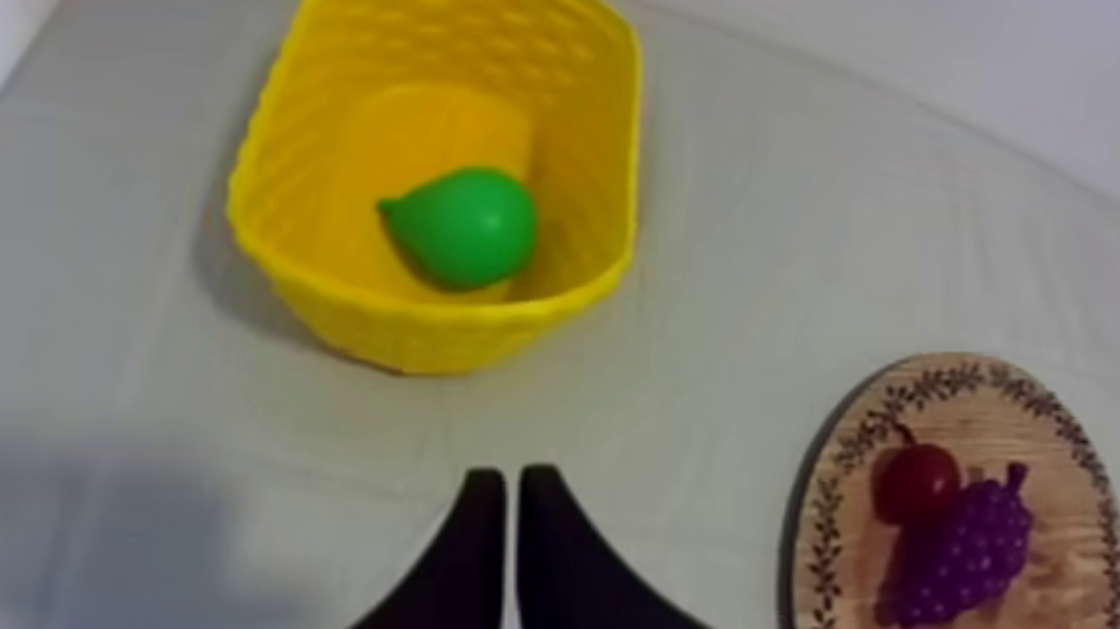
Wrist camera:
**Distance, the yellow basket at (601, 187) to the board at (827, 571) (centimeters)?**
Somewhere around 26.2 cm.

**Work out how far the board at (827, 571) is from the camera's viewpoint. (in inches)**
It's roughly 16.8 in from the lens.

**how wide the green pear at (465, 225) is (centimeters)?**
Best guess: 8.2 cm.

